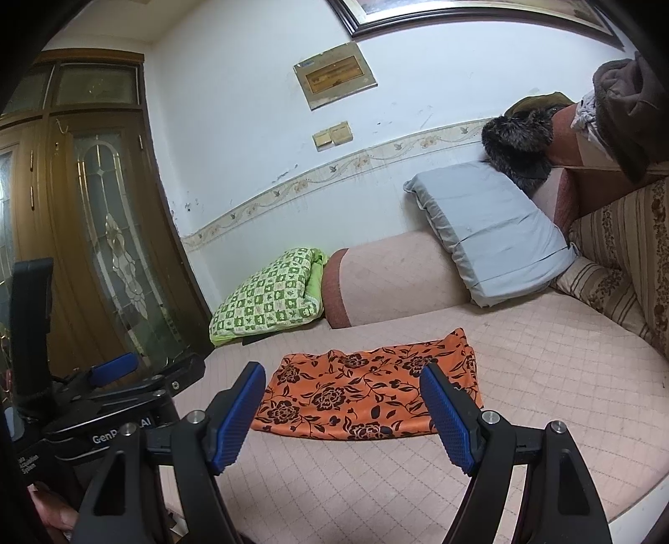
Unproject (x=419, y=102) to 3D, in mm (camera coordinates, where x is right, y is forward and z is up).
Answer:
(345, 839, 828)

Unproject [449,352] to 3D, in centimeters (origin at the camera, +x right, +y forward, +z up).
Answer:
(23.9, 51.3, -12.6)

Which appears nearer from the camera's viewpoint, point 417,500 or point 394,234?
point 417,500

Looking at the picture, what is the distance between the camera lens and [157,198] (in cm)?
120.2

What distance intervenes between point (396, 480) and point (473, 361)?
0.274 metres

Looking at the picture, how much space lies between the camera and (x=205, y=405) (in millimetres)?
659

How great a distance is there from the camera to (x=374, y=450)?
0.381 m

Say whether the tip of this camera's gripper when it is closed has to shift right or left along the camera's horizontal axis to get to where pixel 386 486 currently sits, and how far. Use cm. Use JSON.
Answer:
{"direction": "right", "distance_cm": 6.9}

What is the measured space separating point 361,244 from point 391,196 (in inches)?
9.96

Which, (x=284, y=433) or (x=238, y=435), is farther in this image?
(x=284, y=433)

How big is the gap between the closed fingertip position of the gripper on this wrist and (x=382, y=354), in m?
0.510

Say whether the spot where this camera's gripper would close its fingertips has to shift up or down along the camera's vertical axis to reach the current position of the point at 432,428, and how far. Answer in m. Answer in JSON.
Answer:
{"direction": "down", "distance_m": 0.183}

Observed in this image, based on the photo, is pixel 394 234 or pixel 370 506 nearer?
pixel 370 506

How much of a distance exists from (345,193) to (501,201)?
26.09 inches

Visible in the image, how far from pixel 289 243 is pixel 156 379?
1191 millimetres

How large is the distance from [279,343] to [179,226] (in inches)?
42.24

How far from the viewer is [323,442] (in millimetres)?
431

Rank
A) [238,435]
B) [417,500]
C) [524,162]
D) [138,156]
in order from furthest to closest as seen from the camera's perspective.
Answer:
1. [138,156]
2. [524,162]
3. [417,500]
4. [238,435]

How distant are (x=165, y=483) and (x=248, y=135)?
1450 mm

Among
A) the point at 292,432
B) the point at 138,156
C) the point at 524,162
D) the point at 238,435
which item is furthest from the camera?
the point at 138,156

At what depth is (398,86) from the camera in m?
0.830

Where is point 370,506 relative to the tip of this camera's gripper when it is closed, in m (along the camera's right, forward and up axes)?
(0.043, 0.144, -0.266)

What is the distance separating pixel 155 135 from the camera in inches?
44.22

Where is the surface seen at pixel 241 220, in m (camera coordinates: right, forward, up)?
(-0.529, 1.285, 0.401)

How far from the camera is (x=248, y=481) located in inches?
14.15

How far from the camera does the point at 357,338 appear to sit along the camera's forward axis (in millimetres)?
795

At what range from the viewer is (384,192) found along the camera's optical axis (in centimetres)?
104.2
